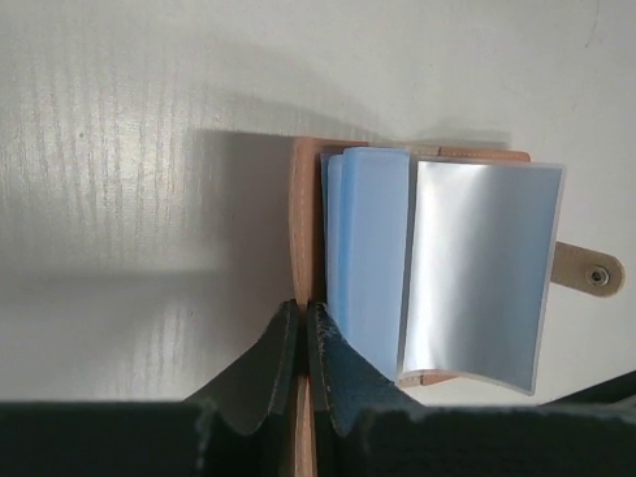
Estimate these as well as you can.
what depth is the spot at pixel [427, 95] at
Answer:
212 millimeters
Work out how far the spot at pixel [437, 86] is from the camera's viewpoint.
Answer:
214 millimeters
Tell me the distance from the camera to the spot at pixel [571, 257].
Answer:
198 millimeters
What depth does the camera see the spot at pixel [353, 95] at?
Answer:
191 millimeters
